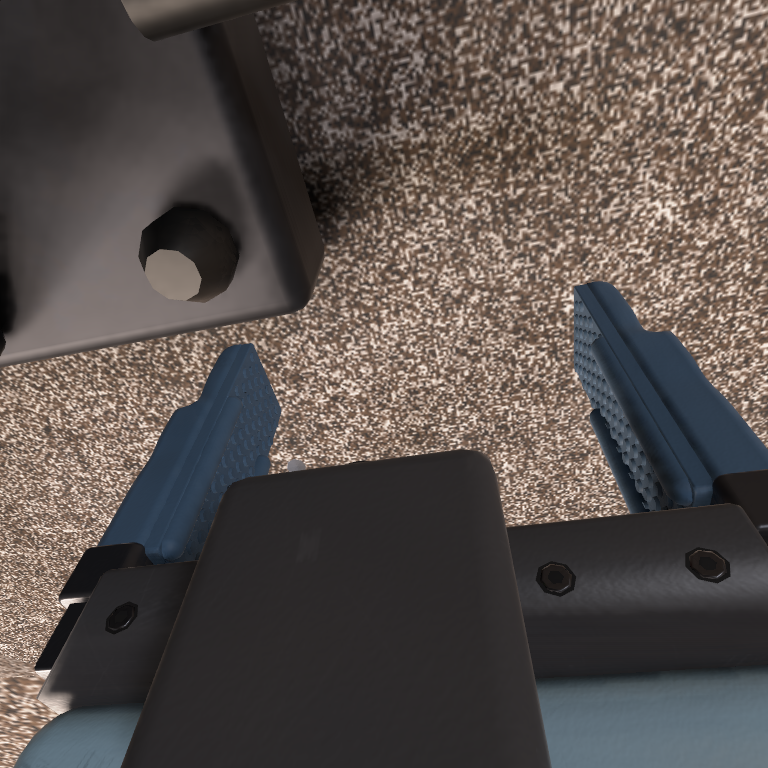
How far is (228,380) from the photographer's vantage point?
0.464 feet

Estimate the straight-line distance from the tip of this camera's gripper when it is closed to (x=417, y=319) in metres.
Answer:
0.07

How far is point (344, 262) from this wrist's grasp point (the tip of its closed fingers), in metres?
0.07

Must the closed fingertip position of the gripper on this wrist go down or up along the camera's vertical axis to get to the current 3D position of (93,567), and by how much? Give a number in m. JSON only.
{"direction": "down", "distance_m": 0.043}

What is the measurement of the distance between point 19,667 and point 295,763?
56.2 cm

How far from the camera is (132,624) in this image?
0.239 feet

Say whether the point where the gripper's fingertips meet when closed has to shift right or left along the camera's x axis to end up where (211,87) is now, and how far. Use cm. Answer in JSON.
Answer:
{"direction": "left", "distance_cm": 5.4}

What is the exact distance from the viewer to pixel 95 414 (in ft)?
0.88

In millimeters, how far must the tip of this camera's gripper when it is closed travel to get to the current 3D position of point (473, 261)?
73

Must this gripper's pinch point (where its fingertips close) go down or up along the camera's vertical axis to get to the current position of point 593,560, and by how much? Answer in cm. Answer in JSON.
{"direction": "down", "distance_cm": 3.2}

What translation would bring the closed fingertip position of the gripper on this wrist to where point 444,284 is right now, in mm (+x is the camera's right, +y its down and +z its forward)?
(17, -33, 60)

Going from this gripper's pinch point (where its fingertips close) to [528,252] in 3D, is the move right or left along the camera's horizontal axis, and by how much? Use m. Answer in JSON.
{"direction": "right", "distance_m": 0.049}

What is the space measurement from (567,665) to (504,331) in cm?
18.5

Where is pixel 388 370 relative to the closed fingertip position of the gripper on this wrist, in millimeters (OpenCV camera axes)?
(-7, 3, 87)

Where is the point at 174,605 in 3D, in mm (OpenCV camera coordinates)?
(-30, 32, 74)

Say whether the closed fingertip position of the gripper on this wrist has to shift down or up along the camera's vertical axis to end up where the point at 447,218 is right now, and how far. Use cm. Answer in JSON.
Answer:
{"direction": "up", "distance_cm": 5.6}

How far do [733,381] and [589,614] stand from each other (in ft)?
0.76

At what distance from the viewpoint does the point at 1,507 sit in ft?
1.04

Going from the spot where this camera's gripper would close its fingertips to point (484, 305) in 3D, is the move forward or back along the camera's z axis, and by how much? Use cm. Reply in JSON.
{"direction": "forward", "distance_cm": 6.5}

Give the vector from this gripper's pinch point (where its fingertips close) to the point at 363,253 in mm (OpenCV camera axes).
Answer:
(-18, -44, 53)
